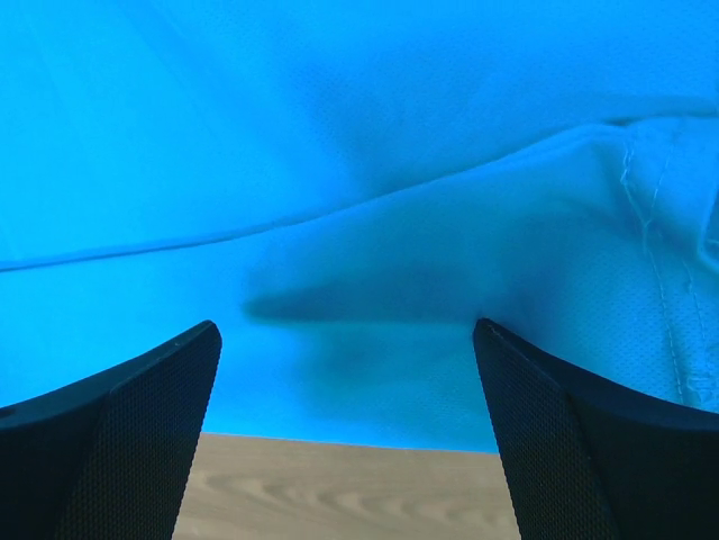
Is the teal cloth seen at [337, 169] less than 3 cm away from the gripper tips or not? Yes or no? No
